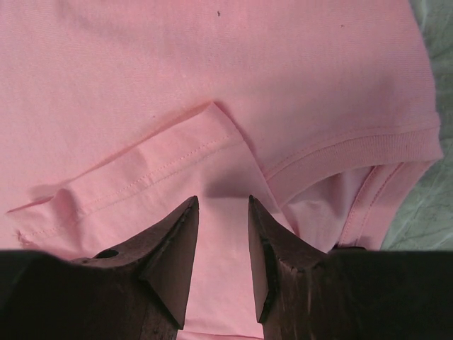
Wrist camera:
Do we move right or left to line up with the pink cloth @ [140, 106]?
left
Going 9 centimetres along the direction the fingers point: short of the pink cloth @ [140, 106] still? Yes or no?
no
